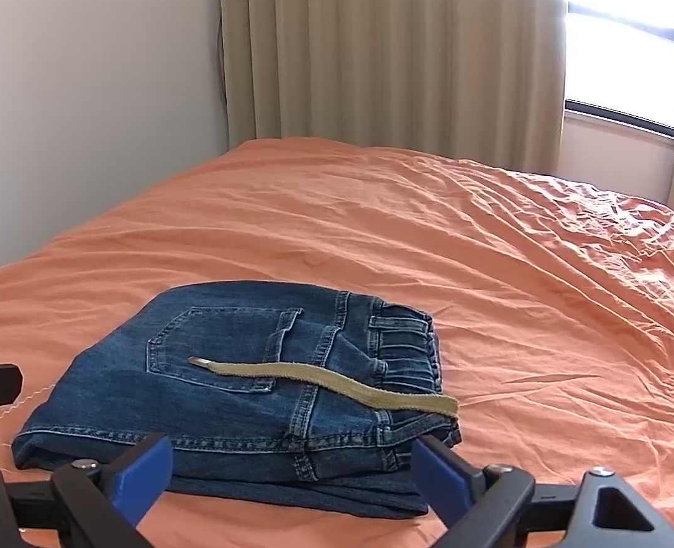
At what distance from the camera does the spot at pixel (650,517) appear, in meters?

Roughly 0.064 m from the viewpoint.

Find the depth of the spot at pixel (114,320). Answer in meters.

The camera is 0.496 m from the spot at pixel (114,320).

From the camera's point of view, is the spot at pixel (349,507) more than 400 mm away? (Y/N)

N

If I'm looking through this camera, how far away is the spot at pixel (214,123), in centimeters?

195.7 cm or so.

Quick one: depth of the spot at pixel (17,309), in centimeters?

Around 50.6 cm.

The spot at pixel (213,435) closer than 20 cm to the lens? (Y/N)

N

